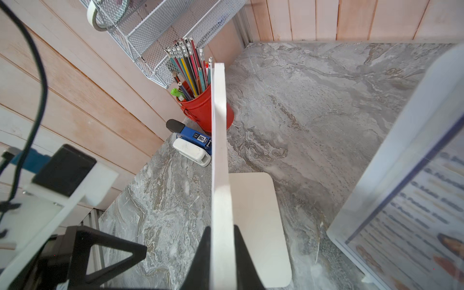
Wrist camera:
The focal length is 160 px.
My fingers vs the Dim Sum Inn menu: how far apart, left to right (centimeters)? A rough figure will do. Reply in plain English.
Measured sideways from the fingers, the position of the Dim Sum Inn menu is 13 centimetres right.
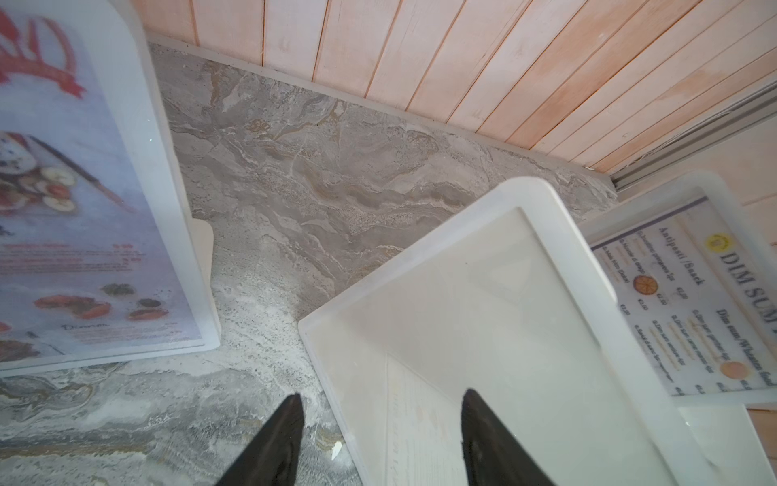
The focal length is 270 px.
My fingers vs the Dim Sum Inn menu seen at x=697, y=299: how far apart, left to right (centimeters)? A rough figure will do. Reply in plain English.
Measured sideways from the fingers, the position of the Dim Sum Inn menu seen at x=697, y=299 is 24 centimetres right.
